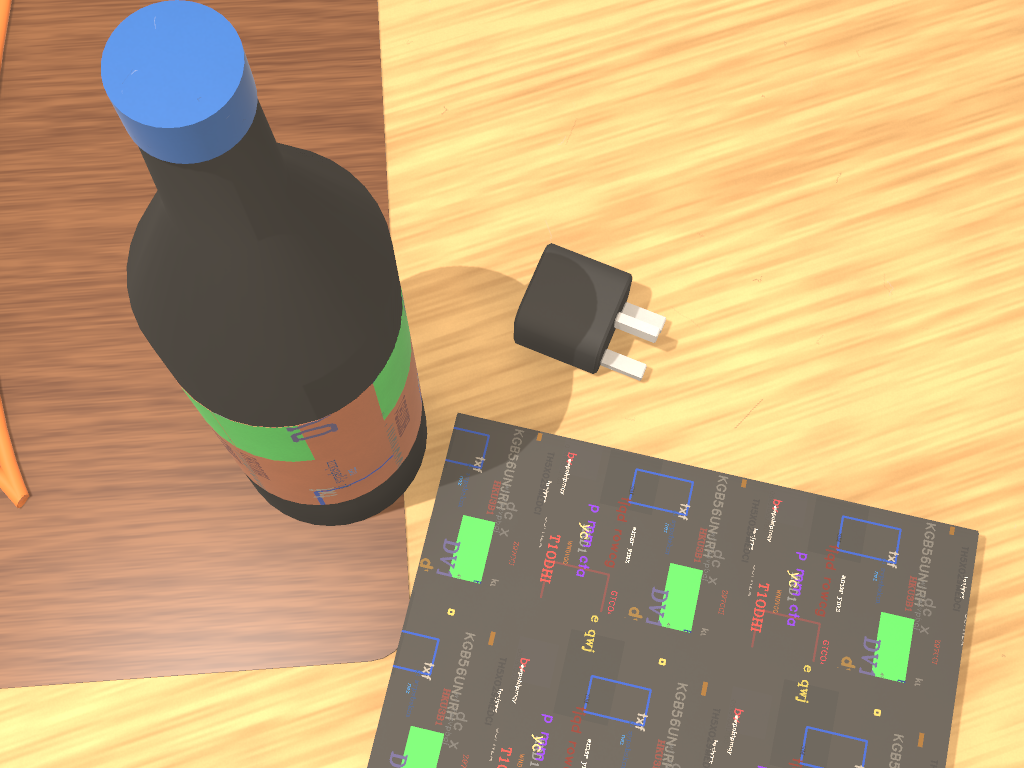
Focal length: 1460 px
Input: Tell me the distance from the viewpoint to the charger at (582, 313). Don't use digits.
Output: twenty-three inches
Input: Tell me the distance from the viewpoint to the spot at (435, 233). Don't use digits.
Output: twenty-four inches
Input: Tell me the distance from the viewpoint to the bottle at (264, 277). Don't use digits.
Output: fifteen inches
